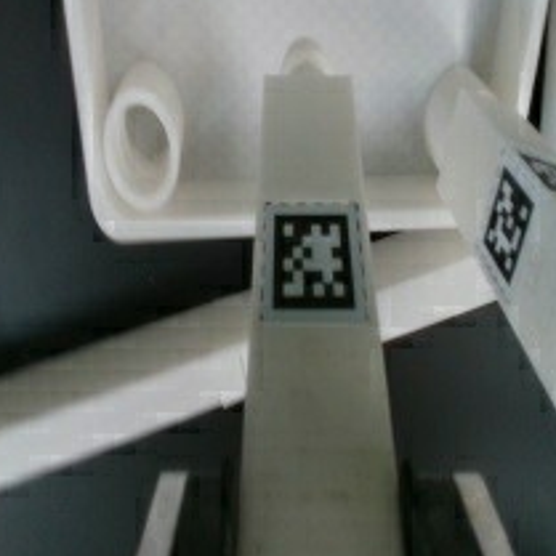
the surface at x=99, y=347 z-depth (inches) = 10
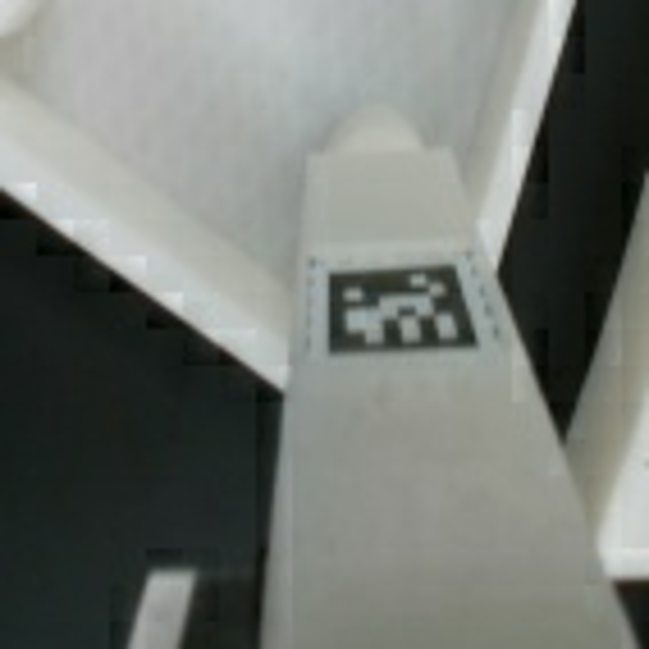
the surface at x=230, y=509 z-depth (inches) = 8
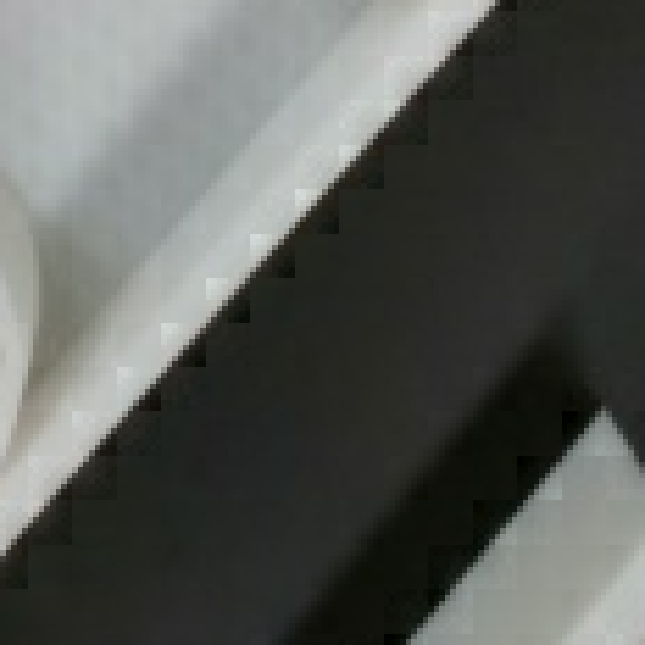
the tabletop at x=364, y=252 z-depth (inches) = 8
